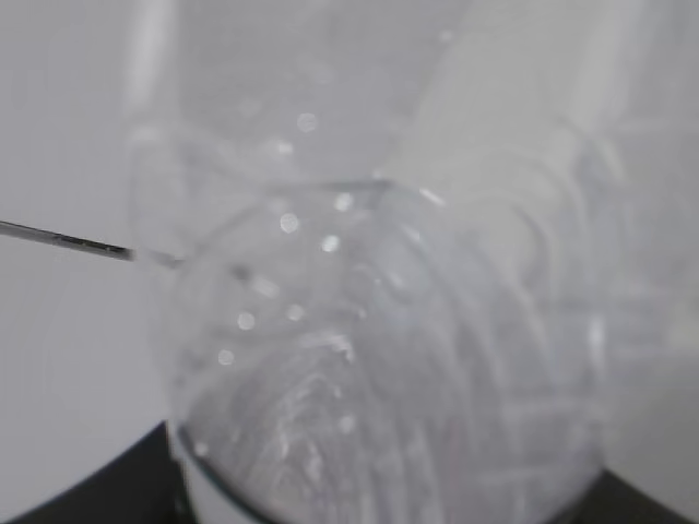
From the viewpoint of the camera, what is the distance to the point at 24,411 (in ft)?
1.14

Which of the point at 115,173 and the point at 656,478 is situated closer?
the point at 656,478

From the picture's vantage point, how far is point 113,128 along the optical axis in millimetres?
343

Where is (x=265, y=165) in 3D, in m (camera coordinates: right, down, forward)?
(-0.049, -0.046, 0.315)

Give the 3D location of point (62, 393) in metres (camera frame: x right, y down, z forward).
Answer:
(-0.187, 0.097, 0.353)

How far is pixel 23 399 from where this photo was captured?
0.35 metres

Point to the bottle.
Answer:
[382, 361]

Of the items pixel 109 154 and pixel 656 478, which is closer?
pixel 656 478

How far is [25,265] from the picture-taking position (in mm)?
340

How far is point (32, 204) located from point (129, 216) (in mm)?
57

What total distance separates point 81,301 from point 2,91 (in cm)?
13.7

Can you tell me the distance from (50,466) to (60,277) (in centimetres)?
12.5

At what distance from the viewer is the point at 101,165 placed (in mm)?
343

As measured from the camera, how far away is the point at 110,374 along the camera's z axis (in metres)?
0.36

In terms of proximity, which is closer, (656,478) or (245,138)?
(656,478)

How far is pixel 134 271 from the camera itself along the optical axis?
0.35 metres

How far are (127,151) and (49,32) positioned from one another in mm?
82

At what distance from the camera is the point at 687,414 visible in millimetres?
188
